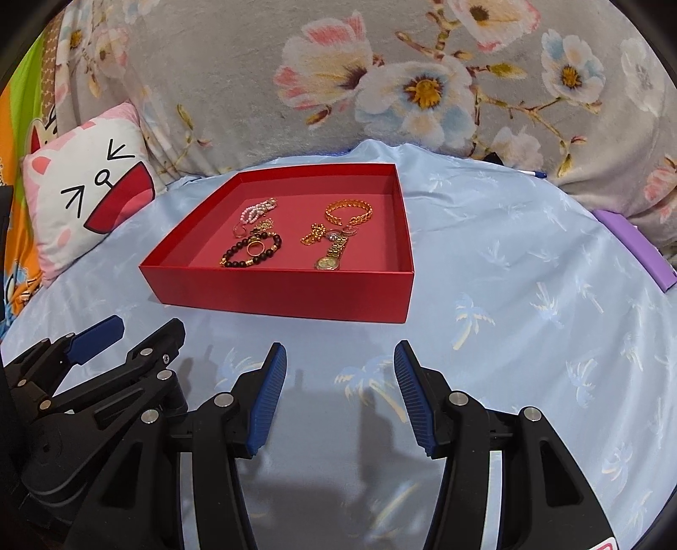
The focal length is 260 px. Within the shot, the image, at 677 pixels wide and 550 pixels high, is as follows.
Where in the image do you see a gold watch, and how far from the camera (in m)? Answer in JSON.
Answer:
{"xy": [330, 261], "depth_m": 0.245}

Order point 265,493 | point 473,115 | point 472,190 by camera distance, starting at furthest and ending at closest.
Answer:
1. point 473,115
2. point 472,190
3. point 265,493

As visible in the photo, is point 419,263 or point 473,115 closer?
point 419,263

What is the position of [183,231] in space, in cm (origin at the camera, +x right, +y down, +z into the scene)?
(-17.9, -6.1, 25.8)

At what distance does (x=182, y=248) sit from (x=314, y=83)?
0.355m

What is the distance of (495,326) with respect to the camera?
0.181 metres

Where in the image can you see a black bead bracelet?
(251,253)

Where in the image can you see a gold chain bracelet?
(349,213)

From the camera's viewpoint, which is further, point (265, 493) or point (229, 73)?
point (229, 73)

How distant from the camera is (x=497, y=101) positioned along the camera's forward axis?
321 millimetres

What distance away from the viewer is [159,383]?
7.8cm

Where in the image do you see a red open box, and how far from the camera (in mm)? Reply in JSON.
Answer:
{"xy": [279, 292], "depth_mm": 187}

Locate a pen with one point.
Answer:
(534, 174)

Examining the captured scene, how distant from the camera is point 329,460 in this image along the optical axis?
0.122 metres

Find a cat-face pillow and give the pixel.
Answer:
[81, 199]

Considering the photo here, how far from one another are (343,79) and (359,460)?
0.506m

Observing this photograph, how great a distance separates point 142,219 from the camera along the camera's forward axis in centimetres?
38.5

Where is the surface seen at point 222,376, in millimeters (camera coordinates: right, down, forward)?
(-84, 65, 166)

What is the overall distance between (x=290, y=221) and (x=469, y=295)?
22.6cm

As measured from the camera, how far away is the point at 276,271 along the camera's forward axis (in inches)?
6.80

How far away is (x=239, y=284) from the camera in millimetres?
186

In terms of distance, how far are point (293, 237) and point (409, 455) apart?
9.79 inches

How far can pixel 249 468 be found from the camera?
0.117 meters
